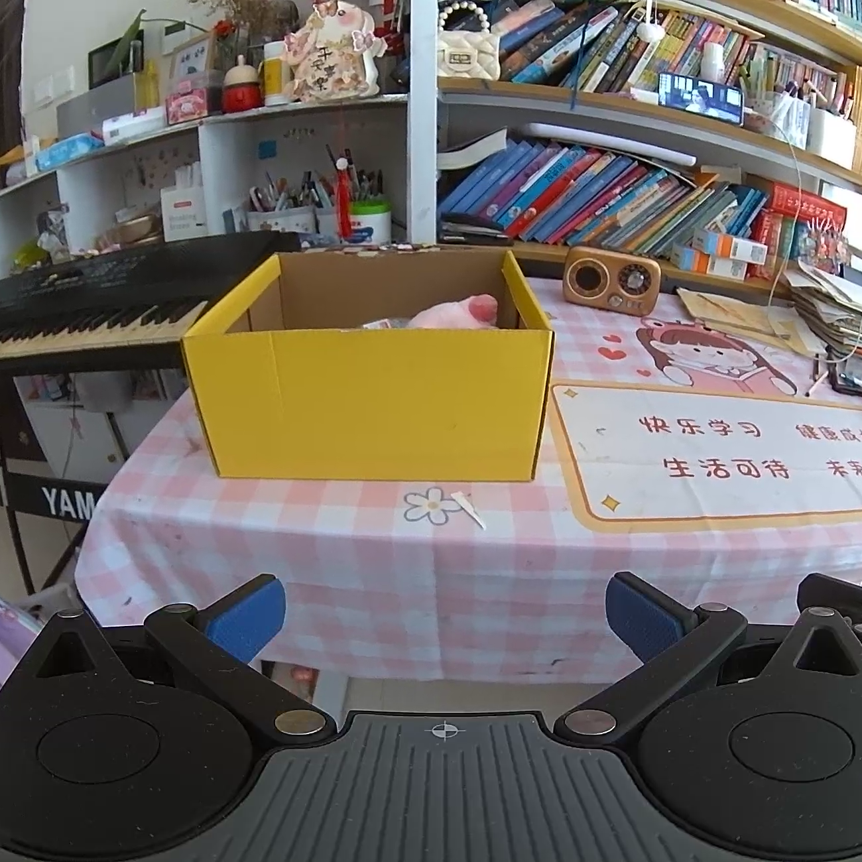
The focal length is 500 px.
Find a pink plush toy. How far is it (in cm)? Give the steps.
Position in the image: (477, 312)
Opposite edges: (421, 311), (496, 311)
Size in the image = 496 - 421 = 75 px
Actual size ≈ 6.0 cm
Depth = focal length × actual size / size in the image = 500 × 6.0 / 75 = 40.0 cm
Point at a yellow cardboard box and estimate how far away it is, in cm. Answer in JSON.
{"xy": [300, 393], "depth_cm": 30.5}
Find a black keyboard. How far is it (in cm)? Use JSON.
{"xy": [108, 312], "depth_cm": 61.7}
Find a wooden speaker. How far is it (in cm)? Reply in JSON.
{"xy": [620, 282], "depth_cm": 62.3}
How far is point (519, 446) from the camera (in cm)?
33.5
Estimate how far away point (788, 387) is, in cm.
50.5
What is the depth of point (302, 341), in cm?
28.2
